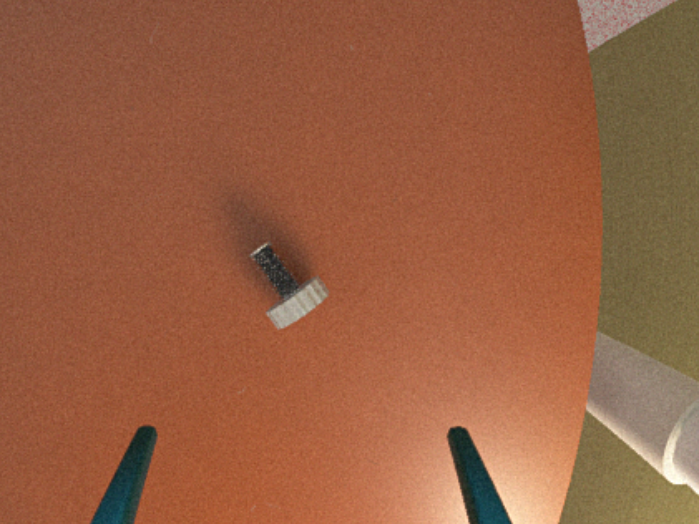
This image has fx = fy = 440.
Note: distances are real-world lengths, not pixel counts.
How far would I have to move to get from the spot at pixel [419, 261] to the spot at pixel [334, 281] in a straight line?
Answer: about 5.6 cm
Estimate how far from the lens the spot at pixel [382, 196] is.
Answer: about 27.8 cm
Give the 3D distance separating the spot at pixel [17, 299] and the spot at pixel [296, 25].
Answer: about 28.6 cm
